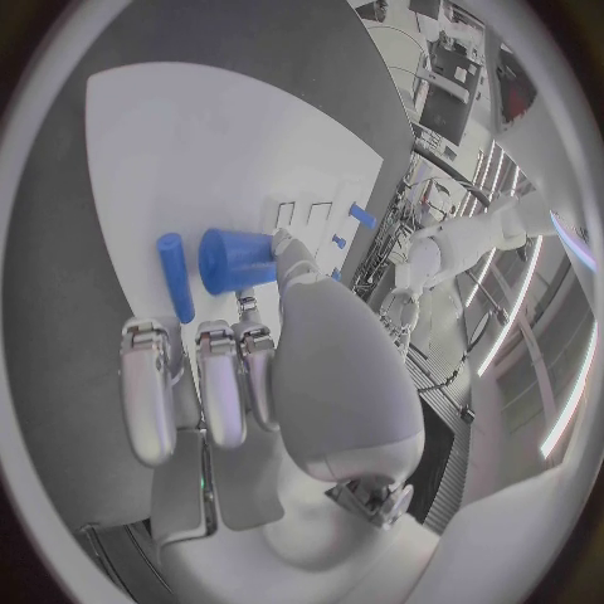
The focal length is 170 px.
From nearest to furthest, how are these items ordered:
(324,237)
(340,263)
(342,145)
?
(342,145) < (324,237) < (340,263)

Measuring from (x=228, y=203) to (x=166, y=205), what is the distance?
4.0cm

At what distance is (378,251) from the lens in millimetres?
699

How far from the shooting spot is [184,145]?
59mm

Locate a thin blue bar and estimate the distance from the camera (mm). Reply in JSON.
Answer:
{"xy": [175, 277], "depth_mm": 85}

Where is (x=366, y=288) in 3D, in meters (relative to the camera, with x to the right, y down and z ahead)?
(0.365, -0.053, 0.832)

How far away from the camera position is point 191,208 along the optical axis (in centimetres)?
8.1

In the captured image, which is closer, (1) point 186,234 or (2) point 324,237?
(1) point 186,234

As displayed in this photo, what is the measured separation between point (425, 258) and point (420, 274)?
3.1cm

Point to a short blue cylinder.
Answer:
(237,263)

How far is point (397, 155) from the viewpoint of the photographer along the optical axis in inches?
12.84

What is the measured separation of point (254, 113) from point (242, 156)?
0.076ft

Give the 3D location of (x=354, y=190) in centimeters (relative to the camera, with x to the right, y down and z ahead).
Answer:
(8.9, -13.6, 22.9)

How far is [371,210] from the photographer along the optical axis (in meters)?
0.385

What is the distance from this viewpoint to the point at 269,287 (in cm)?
19.9

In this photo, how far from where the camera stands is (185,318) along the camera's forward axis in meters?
0.105

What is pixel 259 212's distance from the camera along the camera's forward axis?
12.3 centimetres

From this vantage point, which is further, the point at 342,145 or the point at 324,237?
the point at 324,237

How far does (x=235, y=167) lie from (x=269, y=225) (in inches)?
2.12
